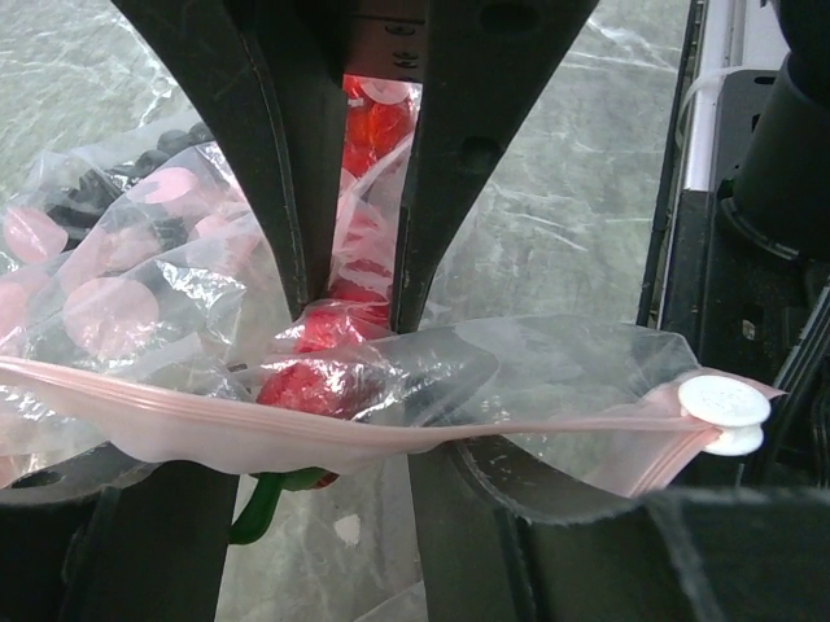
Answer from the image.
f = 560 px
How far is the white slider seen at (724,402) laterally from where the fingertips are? Right: 8.2 cm.
